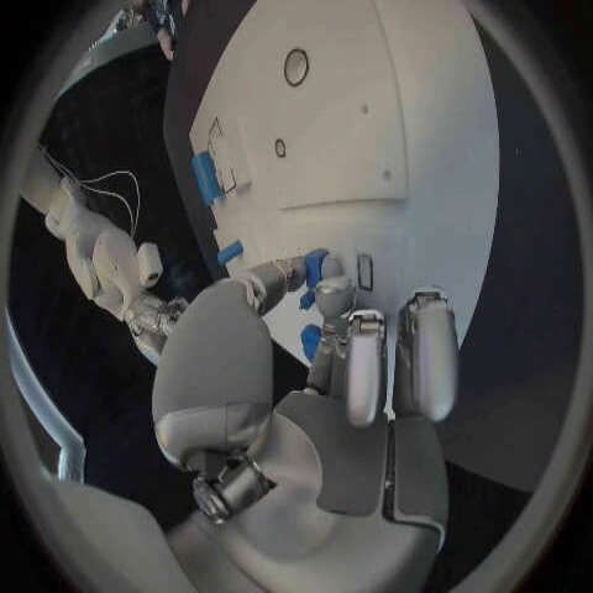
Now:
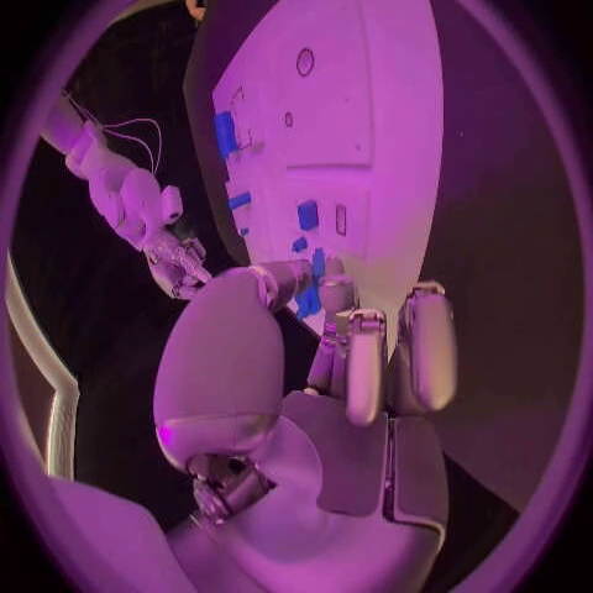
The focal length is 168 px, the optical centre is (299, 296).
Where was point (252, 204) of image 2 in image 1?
[245, 256]
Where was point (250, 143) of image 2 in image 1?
[234, 185]
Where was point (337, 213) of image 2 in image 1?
[360, 264]
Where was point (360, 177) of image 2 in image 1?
[390, 215]
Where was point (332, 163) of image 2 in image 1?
[350, 200]
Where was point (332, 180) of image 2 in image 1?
[350, 223]
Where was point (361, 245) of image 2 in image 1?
[393, 301]
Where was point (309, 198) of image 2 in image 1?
[317, 247]
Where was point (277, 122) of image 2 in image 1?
[265, 154]
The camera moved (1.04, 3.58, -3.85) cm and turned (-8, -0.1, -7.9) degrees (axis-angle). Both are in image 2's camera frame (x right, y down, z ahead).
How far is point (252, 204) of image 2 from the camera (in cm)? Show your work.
Same point in image 1: (245, 256)
Lens distortion: too large to triangulate
Estimated depth ≈ 28.0 cm
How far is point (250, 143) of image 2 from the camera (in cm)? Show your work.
Same point in image 1: (234, 185)
Lens distortion: too large to triangulate
Estimated depth ≈ 18.0 cm
